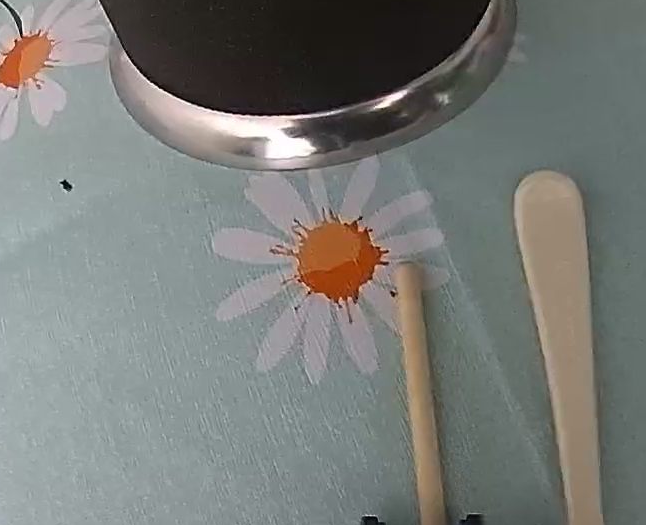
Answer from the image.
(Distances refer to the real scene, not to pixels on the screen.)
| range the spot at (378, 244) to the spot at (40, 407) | 92 mm. |
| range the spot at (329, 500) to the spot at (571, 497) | 52 mm. |
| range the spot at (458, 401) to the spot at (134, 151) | 107 mm. |
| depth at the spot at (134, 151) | 163 mm. |
